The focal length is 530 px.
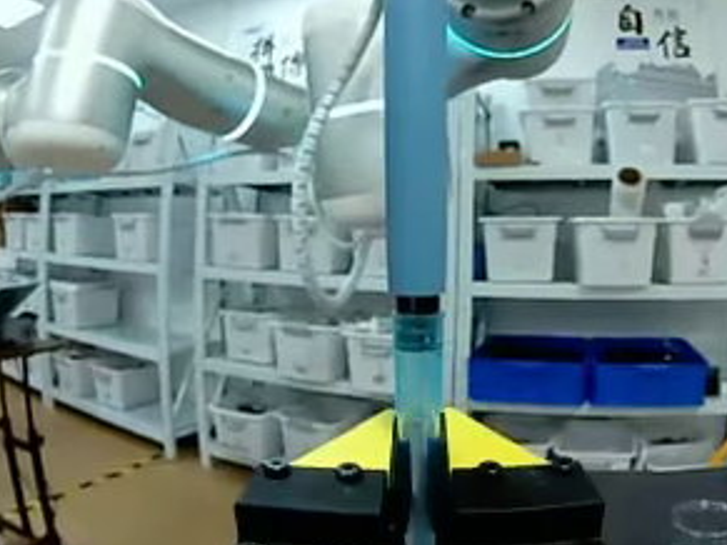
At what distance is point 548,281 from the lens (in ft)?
5.912

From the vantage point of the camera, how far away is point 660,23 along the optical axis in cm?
199.3

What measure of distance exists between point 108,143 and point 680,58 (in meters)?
2.433

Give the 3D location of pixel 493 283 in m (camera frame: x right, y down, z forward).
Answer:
(0.456, 0.042, 1.823)

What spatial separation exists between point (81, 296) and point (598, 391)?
2.689 meters

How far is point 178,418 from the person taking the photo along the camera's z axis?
258.0cm

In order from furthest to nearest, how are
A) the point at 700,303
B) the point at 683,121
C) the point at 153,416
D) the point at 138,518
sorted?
the point at 153,416 > the point at 700,303 > the point at 138,518 > the point at 683,121

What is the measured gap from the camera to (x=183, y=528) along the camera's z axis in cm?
175.9

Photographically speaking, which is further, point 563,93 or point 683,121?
point 563,93

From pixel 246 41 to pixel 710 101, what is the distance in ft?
8.300

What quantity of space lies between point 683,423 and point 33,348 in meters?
2.403

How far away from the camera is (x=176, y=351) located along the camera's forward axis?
2626 millimetres

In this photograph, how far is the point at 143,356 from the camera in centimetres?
254.2

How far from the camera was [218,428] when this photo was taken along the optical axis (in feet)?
7.498

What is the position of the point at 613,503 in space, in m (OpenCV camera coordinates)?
(0.292, 0.290, 0.546)

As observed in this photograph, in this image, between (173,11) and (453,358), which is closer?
(453,358)

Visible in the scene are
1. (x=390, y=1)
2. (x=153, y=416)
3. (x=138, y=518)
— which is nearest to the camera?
(x=390, y=1)

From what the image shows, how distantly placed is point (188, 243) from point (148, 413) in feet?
3.192

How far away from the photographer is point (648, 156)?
163.6 cm

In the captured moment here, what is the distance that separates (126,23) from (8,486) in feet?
7.398

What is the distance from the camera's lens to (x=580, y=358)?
1.982m

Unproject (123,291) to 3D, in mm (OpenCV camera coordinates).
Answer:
(-1570, 149, 3200)

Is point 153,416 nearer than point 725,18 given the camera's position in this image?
No
